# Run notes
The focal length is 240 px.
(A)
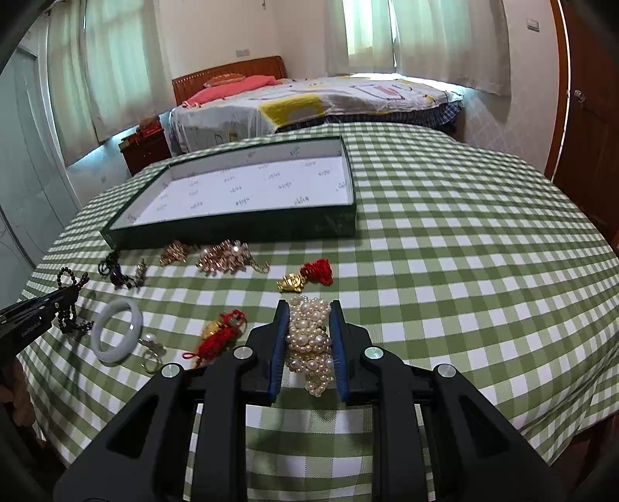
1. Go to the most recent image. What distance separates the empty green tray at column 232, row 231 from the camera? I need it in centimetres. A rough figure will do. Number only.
22
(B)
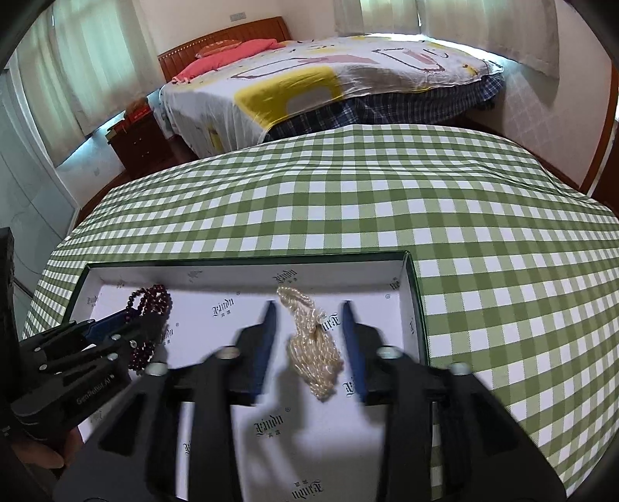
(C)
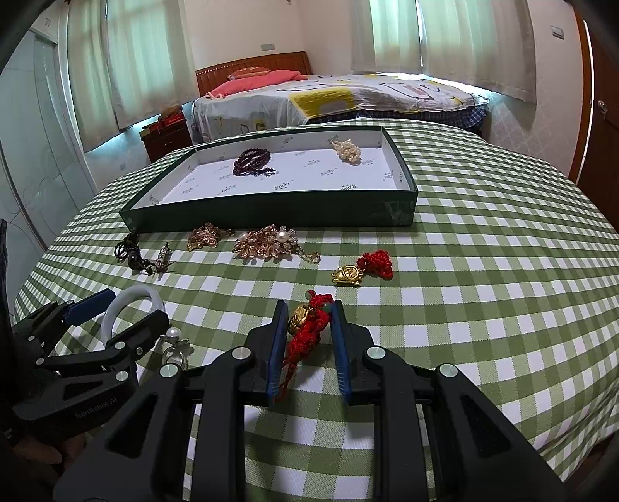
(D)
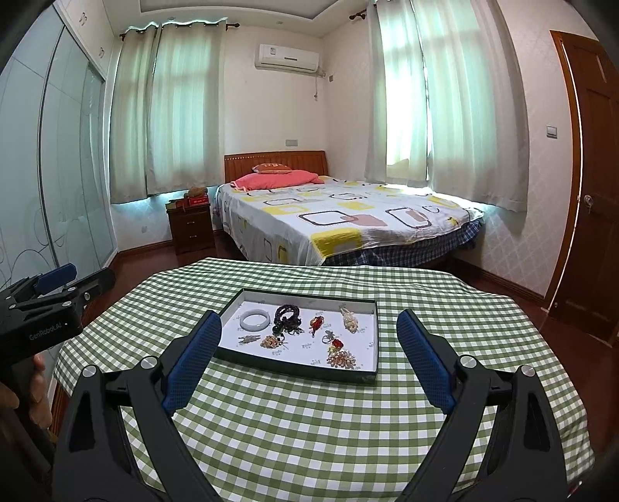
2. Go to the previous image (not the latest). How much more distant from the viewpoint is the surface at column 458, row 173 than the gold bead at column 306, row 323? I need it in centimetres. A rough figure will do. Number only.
15
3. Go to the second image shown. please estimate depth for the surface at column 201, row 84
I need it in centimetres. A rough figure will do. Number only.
66
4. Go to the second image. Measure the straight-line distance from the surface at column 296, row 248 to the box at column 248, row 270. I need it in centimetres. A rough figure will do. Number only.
5
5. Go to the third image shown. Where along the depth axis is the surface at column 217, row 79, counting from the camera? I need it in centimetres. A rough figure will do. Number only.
191
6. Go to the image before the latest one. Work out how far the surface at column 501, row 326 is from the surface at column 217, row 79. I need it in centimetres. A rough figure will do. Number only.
279
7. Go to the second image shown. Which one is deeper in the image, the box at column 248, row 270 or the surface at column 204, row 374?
box at column 248, row 270
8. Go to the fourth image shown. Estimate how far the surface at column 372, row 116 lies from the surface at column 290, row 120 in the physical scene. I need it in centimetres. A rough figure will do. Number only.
117
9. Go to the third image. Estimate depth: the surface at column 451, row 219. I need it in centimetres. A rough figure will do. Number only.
19
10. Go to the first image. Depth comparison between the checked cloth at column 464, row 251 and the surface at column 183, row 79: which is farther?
surface at column 183, row 79
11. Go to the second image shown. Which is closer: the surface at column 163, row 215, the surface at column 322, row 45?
surface at column 163, row 215
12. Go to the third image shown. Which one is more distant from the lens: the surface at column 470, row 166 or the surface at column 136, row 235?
surface at column 470, row 166
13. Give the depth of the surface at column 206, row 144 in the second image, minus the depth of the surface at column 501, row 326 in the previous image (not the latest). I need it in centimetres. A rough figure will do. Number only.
57
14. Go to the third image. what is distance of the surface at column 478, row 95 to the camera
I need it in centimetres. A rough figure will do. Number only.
104
